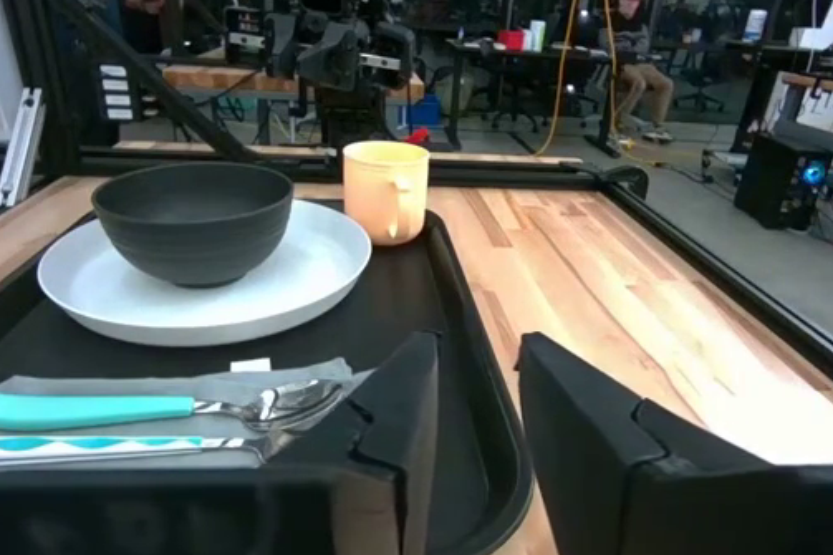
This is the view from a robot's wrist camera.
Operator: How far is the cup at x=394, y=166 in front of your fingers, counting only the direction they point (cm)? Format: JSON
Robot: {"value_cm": 40.1}
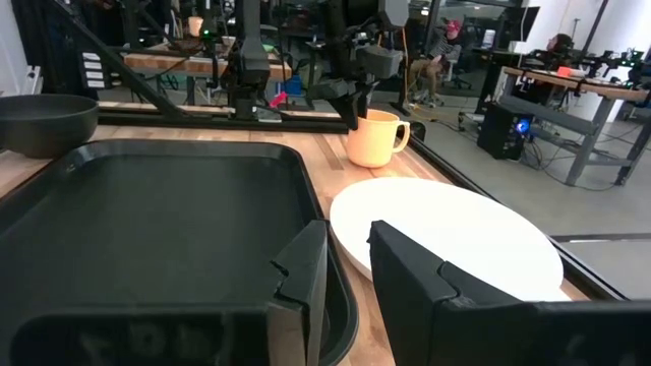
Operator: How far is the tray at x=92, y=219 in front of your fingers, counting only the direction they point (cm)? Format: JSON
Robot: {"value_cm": 23.5}
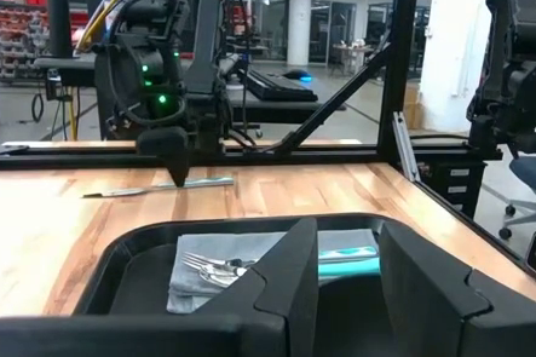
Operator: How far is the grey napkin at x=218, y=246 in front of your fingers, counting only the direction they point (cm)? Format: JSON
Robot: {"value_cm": 28.7}
